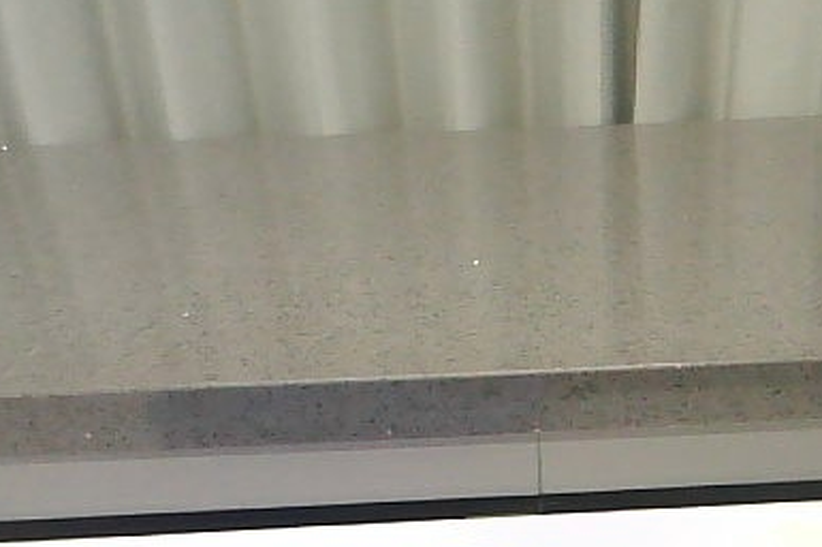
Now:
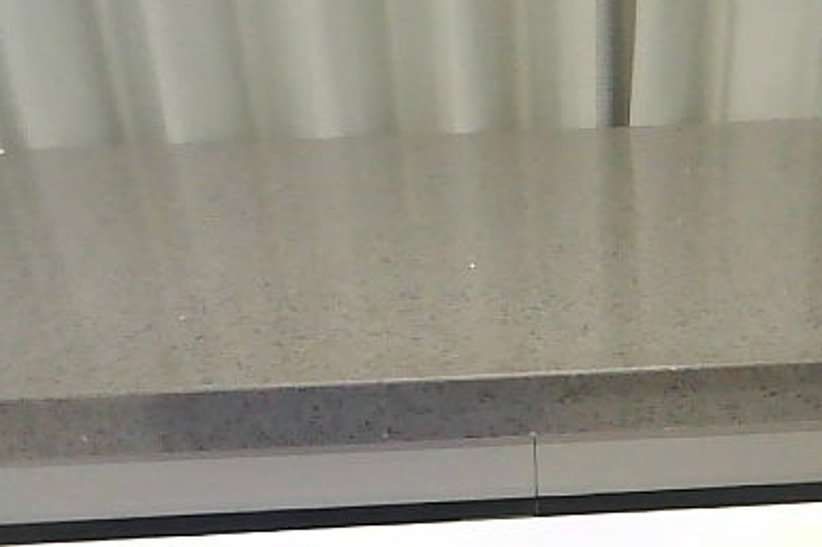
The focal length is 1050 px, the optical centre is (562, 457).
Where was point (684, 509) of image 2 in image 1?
[688, 507]
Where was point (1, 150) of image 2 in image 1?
[4, 147]
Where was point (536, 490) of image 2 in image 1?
[540, 487]
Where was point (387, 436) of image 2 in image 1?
[390, 434]
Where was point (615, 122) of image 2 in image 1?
[620, 120]
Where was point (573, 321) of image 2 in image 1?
[577, 318]
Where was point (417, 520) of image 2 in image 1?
[420, 517]
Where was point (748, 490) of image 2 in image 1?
[752, 488]
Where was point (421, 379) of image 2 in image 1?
[425, 376]
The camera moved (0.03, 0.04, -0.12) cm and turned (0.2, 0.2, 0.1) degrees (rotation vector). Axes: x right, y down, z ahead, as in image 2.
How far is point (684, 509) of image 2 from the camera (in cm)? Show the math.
Same point in image 1: (688, 507)
Lens distortion: small
Without the rotation = (688, 507) rotated by (-0.2, -0.2, -0.1) degrees = (684, 510)
Parallax in y = 510 - 509 = 1 px, too small to triangulate
Depth: about 64.2 cm
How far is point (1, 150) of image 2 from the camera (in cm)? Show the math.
Same point in image 1: (4, 147)
Lens distortion: small
Without the rotation = (4, 147) rotated by (-0.2, -0.2, -0.1) degrees = (-1, 151)
Parallax in x = -1 - 1 = -2 px, too small to triangulate
Depth: about 108.0 cm
